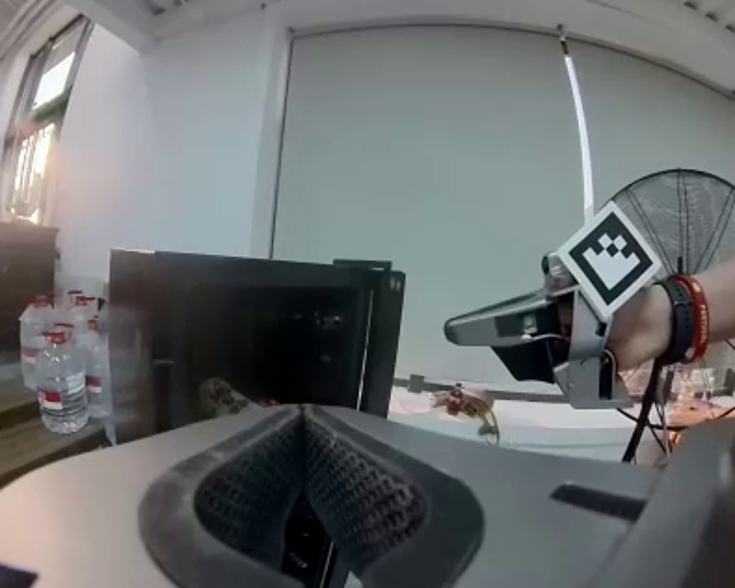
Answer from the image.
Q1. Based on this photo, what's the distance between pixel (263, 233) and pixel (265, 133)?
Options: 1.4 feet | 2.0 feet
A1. 2.0 feet

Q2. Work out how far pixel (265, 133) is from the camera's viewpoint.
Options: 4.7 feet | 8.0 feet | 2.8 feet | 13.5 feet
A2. 4.7 feet

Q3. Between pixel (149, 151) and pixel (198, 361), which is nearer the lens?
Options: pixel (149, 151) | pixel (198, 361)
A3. pixel (198, 361)

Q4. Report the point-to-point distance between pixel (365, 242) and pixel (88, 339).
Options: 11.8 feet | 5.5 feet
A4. 5.5 feet

